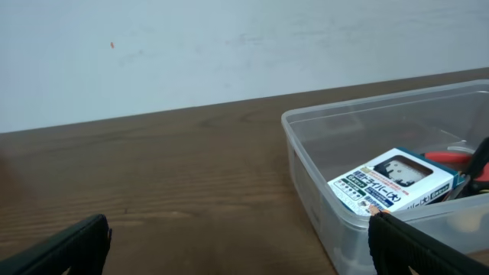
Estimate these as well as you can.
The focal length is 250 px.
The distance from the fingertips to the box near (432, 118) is 393 mm.
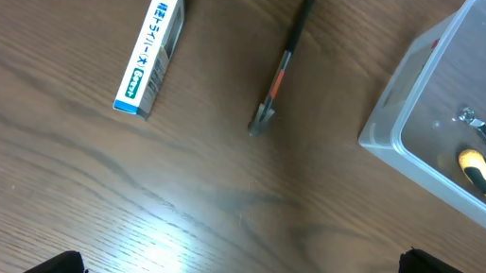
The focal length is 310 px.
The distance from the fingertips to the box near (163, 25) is 251 mm.
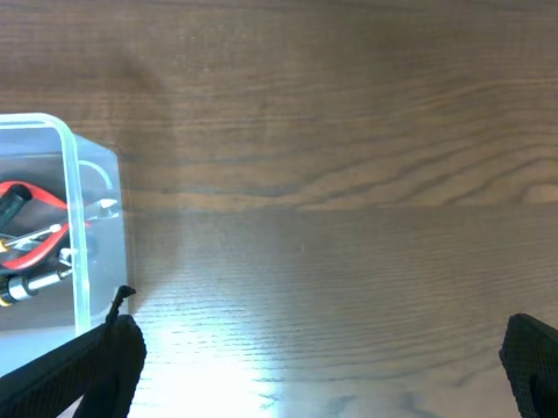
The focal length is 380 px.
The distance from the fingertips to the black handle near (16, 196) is 344 mm.
